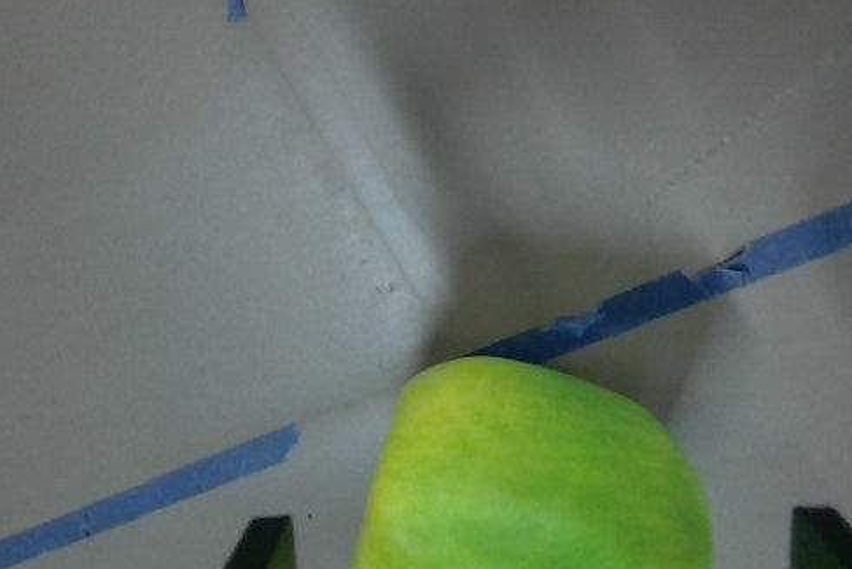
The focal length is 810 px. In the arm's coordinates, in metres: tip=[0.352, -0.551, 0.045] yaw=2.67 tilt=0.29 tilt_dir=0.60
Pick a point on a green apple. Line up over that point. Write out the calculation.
Green apple: at (537, 526)
Spot straight below the gripper: (537, 529)
Gap right in the picture ≈ 0.000 m
Gap up in the picture ≈ 0.009 m
Picture right, in the arm's axes = (cos(yaw), sin(yaw)) = (cos(2.67), sin(2.67)) = (-0.891, 0.454)
Picture up, in the arm's axes = (-sin(yaw), cos(yaw)) = (-0.454, -0.891)
Move = gap right · picture right + gap up · picture up = 0.000 · (-0.891, 0.454) + 0.009 · (-0.454, -0.891) = (-0.004, -0.008) m
Goal = tip + move = (0.352, -0.551) + (-0.004, -0.008) = (0.348, -0.559) m
Length of the move = √((-0.004)² + (-0.008)²) = 0.009 m
Lined up before moving (within 0.02 m)? 0.009 < 0.02, so yes
